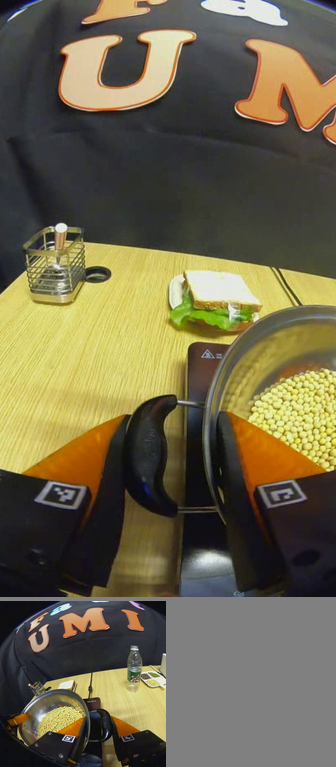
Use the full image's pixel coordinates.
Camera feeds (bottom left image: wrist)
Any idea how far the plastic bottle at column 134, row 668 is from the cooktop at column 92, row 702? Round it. About 22 cm apart.
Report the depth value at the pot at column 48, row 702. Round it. Roughly 24 cm.
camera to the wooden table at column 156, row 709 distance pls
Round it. The wooden table at column 156, row 709 sits about 15 cm away.
